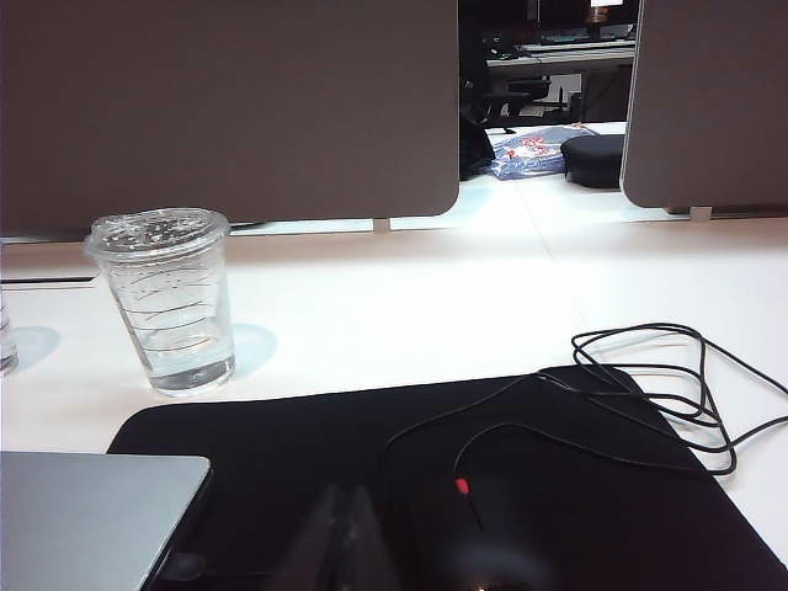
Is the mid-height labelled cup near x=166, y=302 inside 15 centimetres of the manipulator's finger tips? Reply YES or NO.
NO
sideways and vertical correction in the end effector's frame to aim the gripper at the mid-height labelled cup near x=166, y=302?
15.6 centimetres left, then 12.3 centimetres down
